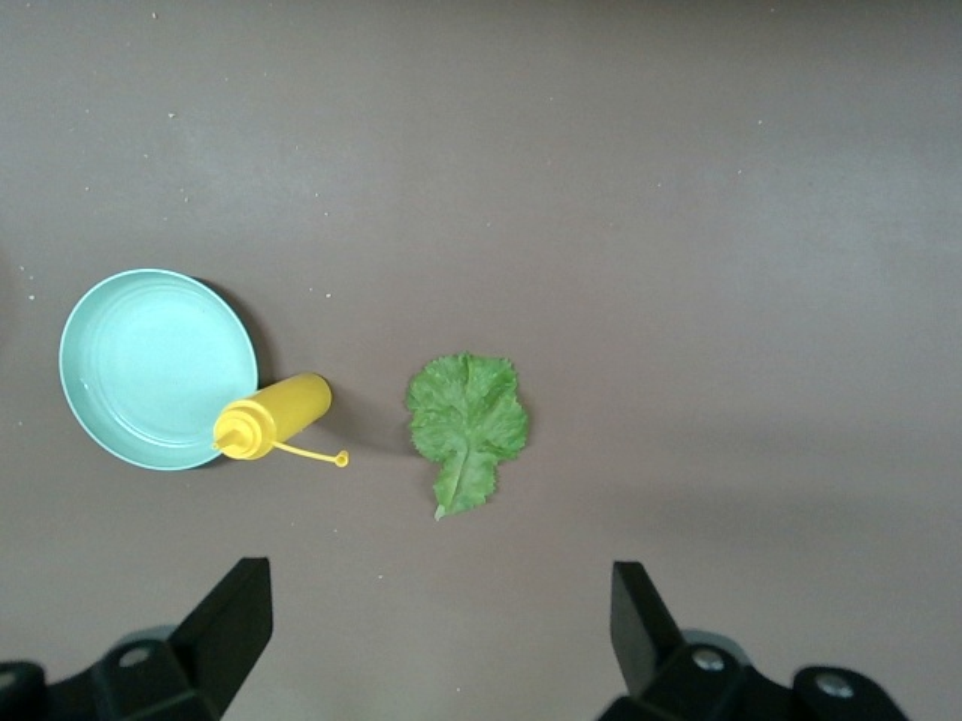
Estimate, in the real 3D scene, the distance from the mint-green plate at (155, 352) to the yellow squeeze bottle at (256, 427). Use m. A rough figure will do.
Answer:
0.22 m
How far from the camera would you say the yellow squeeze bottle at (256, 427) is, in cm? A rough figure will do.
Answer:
43 cm
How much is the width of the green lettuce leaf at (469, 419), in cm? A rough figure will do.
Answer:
11 cm
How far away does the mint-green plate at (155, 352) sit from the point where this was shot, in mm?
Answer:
578 mm
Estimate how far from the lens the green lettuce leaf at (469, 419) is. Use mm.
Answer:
563 mm
